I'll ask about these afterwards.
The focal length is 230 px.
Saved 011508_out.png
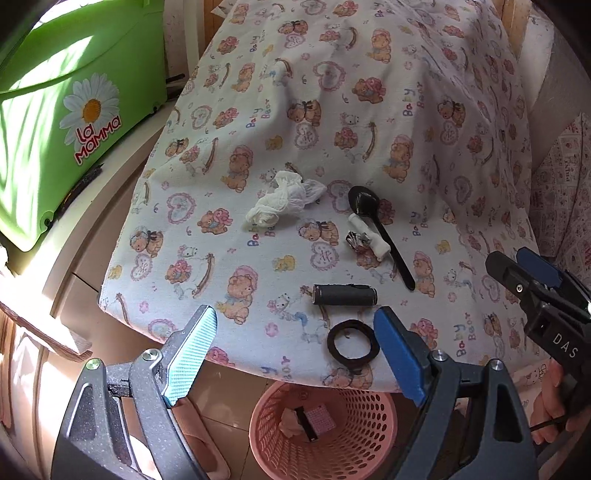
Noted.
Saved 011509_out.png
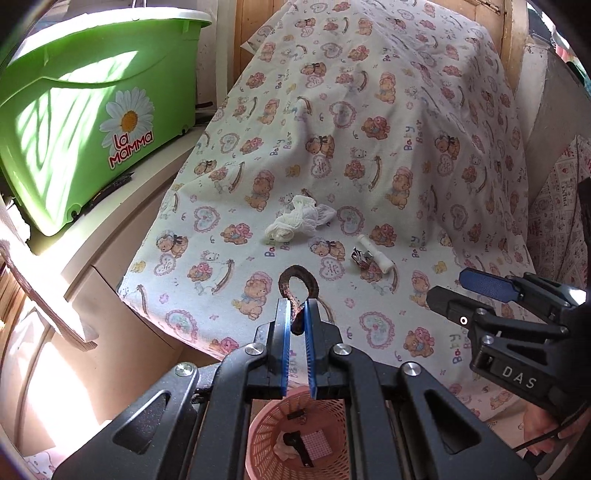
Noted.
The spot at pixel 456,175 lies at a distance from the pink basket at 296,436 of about 597 mm.
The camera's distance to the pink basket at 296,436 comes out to 394 mm.
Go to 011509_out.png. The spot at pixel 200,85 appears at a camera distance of 417 mm.
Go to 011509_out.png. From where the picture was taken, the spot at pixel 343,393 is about 65 mm away.
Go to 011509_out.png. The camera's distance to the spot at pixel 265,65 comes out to 277 mm.
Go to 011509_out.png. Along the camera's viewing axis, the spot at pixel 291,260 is 226 mm out.
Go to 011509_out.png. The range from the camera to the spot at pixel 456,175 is 228 mm.
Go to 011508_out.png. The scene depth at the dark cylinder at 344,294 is 166 mm.
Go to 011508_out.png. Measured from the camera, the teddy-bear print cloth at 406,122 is 179 mm away.
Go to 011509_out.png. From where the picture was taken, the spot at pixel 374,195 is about 253 mm away.
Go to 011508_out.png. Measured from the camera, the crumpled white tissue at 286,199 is 199 mm away.
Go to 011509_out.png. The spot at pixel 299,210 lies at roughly 240 mm from the camera.
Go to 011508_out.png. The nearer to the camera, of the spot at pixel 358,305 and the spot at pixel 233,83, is the spot at pixel 358,305.
